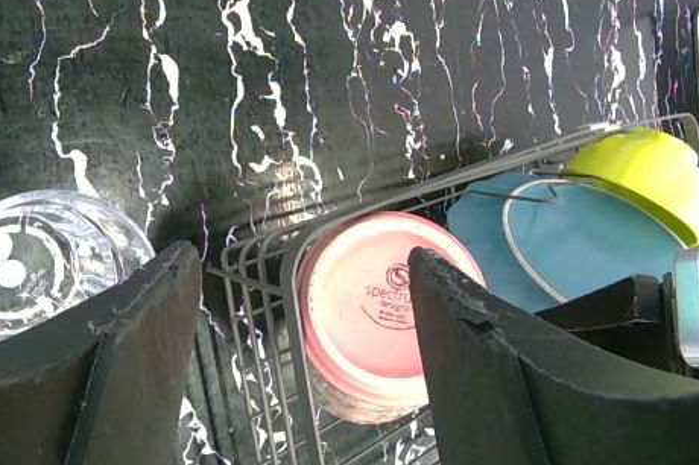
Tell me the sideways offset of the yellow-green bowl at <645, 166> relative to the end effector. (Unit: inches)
10.1 in right.
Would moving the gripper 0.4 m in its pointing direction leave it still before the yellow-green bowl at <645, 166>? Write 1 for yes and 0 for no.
0
